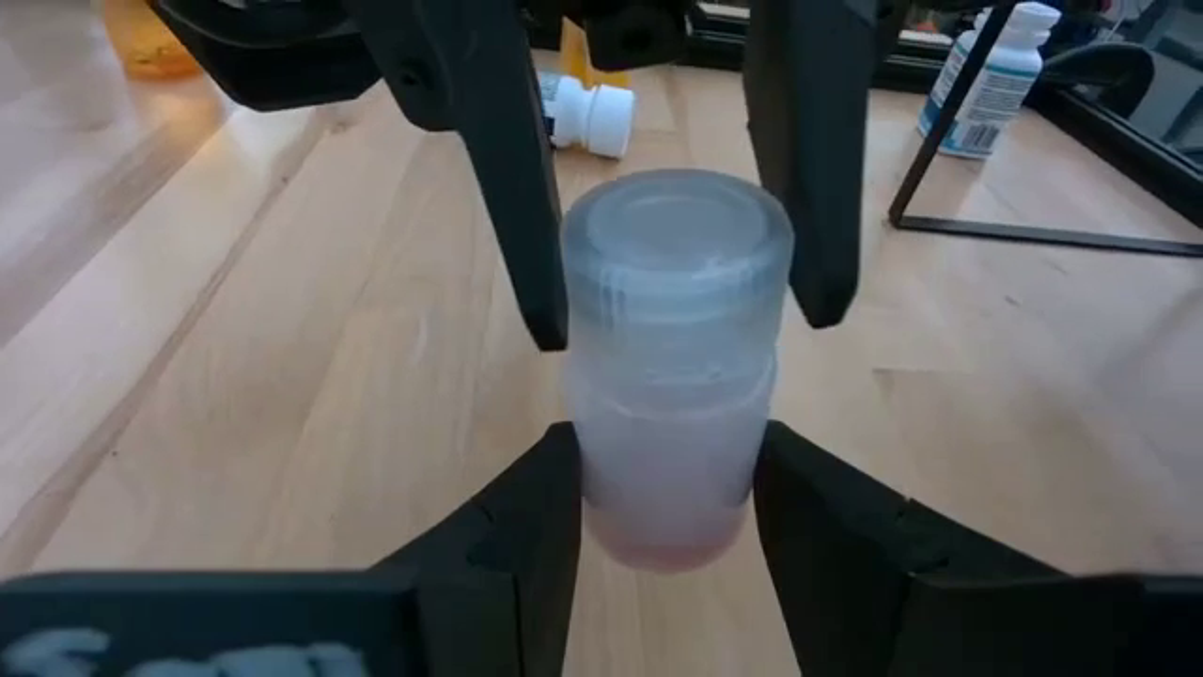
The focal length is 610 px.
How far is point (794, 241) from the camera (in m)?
0.084
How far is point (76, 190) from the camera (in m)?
0.244
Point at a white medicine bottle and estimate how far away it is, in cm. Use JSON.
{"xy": [1012, 66], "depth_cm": 34.2}
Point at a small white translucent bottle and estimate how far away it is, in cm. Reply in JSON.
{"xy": [679, 236], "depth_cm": 8.3}
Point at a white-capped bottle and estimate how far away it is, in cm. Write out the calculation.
Pixel: (587, 113)
Endpoints: (575, 144), (587, 88)
Size in the image = sqrt((587 - 575)^2 + (144 - 88)^2) = 57 px
Physical size ≈ 2.7 cm
Distance from the camera = focal length * physical size / size in the image = 610 * 2.7 / 57 = 28.9 cm
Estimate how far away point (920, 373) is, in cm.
22.6
